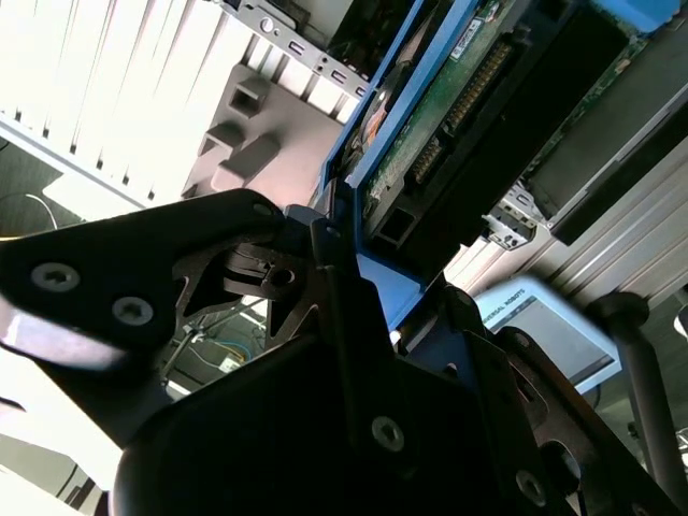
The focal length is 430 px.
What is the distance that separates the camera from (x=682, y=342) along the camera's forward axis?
59.00 inches

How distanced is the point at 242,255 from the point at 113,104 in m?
0.545

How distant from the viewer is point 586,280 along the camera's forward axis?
1.854 ft

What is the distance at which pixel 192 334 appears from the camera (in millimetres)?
1390

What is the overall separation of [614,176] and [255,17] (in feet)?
0.985

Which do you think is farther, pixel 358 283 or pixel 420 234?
pixel 420 234

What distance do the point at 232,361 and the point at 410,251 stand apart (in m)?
1.906

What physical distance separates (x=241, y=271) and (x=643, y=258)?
0.596m

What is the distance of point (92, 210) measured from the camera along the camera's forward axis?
1.612m

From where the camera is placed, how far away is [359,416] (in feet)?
0.226

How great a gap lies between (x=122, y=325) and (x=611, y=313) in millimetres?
644

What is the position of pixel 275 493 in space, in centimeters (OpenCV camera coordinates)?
(-0.9, 3.3, 5.8)

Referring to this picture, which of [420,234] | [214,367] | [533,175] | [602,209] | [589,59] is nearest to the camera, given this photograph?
[589,59]

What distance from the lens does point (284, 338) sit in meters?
0.104

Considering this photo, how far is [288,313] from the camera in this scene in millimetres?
114

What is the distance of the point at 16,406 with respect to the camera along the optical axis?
0.074 metres

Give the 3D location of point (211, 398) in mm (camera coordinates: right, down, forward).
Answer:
(-20, 22, 65)

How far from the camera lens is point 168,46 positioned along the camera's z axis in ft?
1.626

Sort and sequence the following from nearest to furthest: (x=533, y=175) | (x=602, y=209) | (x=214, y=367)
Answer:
(x=602, y=209) → (x=533, y=175) → (x=214, y=367)

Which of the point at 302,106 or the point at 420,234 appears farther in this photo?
the point at 302,106

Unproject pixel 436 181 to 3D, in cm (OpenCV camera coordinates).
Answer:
(2.6, -2.1, 11.7)

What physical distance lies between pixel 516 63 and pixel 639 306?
59.5cm

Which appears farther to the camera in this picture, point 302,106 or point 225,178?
point 302,106
